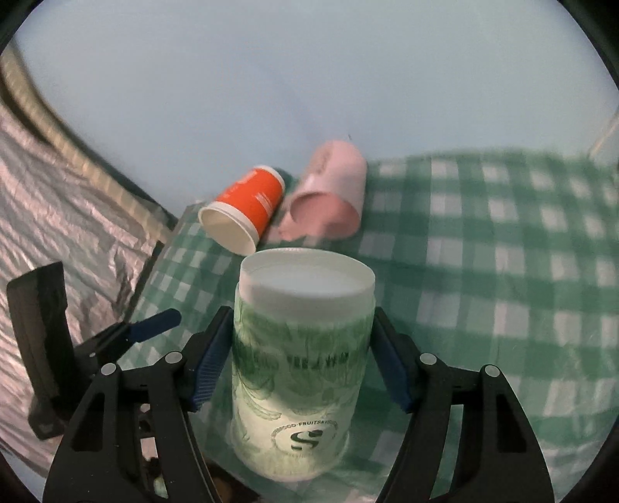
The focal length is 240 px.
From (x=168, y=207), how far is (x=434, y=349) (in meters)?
0.664

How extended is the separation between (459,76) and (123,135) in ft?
1.925

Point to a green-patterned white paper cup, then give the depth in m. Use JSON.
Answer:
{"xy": [300, 360], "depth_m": 0.081}

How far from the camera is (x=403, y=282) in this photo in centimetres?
20.0

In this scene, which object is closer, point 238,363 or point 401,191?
point 238,363

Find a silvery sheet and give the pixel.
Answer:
[58, 231]

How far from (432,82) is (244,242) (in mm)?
308

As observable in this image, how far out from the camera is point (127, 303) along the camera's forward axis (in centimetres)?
51.7

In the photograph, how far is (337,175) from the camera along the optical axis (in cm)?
22.0

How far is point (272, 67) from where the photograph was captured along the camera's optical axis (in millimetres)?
218

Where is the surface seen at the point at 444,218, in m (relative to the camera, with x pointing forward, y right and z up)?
(0.212, 0.148, 0.034)

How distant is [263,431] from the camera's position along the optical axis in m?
0.085

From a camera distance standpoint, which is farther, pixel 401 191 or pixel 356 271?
pixel 401 191

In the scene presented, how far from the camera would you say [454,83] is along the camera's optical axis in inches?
6.63

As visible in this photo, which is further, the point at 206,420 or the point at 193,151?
the point at 193,151

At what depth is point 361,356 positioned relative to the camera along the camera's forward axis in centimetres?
9.3

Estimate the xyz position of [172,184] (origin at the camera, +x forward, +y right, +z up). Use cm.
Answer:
(48.0, -29.4, 15.4)

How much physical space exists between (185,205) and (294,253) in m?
0.533

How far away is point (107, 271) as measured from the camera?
480 millimetres
